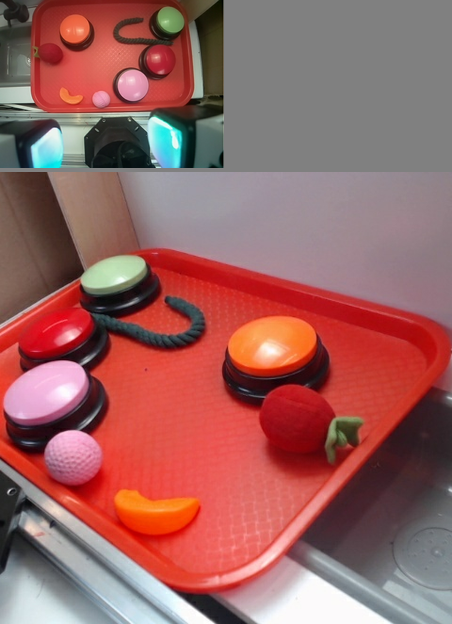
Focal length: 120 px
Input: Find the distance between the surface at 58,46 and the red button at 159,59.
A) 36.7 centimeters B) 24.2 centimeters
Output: B)
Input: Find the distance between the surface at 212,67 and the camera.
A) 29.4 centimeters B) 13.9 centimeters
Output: A)
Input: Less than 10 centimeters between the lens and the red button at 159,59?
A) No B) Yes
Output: A)
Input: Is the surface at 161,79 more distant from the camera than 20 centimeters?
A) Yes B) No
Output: A)
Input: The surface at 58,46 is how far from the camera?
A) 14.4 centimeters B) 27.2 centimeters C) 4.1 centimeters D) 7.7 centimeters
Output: B)
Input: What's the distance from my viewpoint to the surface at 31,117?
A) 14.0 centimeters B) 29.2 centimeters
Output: B)
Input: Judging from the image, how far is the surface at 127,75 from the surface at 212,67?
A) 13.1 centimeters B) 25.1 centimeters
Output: B)
